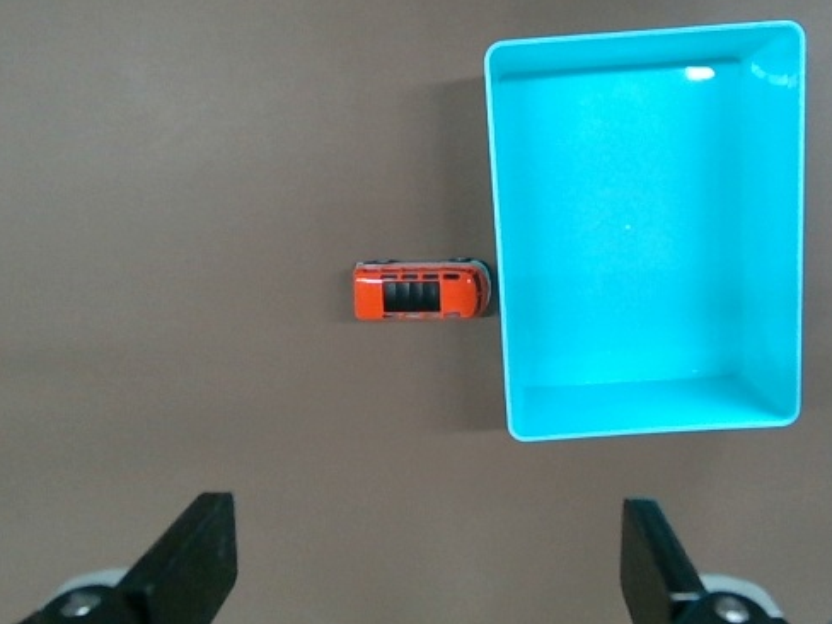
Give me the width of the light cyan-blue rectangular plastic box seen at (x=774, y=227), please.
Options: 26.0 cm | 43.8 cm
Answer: 26.0 cm
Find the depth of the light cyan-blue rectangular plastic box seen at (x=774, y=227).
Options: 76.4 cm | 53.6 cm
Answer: 53.6 cm
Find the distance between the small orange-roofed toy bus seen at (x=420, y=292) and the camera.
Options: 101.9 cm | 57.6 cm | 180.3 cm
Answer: 57.6 cm
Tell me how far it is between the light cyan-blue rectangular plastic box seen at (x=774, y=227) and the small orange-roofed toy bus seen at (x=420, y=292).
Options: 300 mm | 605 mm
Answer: 300 mm
